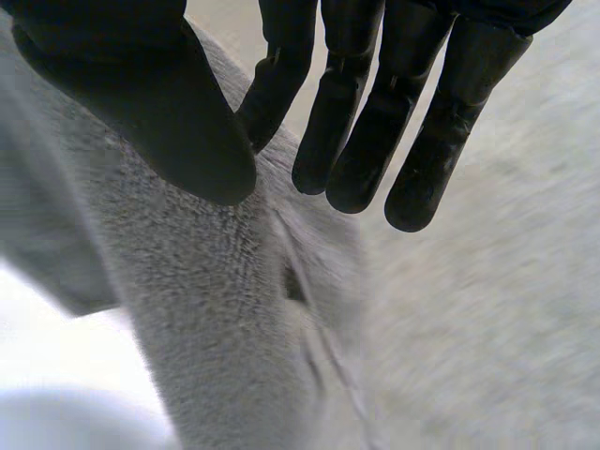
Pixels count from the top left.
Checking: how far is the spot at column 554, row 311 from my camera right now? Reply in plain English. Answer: The spot at column 554, row 311 sits 53.3 centimetres from the camera.
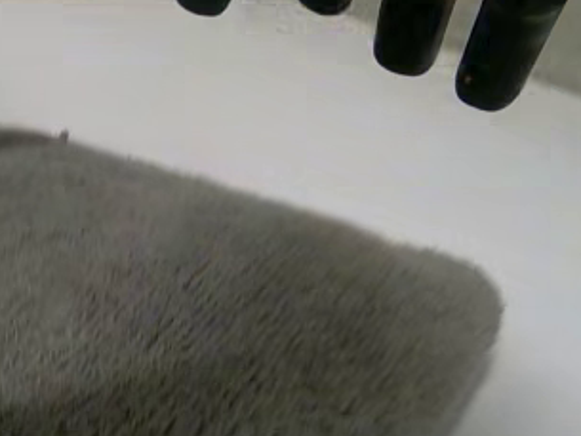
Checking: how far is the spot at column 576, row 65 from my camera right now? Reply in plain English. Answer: The spot at column 576, row 65 sits 70.8 centimetres from the camera.
